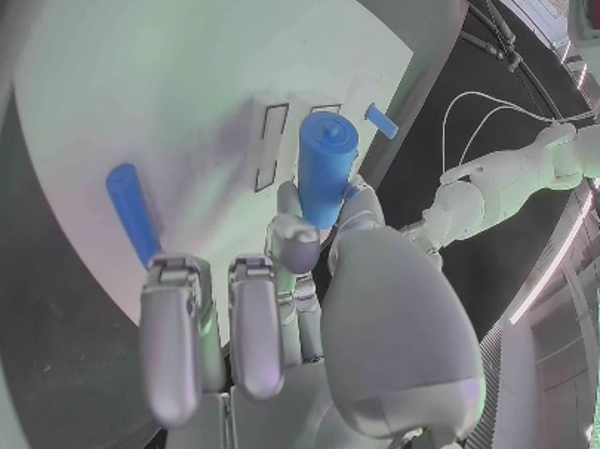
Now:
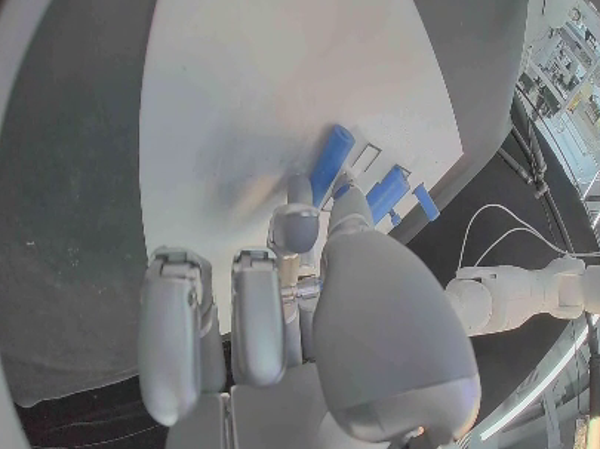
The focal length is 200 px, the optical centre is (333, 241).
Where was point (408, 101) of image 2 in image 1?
[304, 38]
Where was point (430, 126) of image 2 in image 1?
[351, 46]
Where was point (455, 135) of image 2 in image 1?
[392, 40]
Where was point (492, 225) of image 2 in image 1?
[470, 113]
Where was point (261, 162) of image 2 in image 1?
[174, 193]
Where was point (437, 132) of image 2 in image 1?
[365, 47]
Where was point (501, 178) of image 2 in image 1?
[470, 60]
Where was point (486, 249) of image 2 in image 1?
[468, 141]
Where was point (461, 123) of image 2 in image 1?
[394, 25]
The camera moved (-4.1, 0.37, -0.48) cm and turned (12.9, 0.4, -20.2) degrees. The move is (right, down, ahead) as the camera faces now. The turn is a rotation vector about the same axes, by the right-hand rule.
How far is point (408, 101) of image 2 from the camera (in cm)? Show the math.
Same point in image 1: (304, 38)
Lens distortion: too large to triangulate
Depth ≈ 12.5 cm
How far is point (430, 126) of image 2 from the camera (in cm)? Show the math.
Same point in image 1: (351, 46)
Lens distortion: too large to triangulate
Depth ≈ 16.8 cm
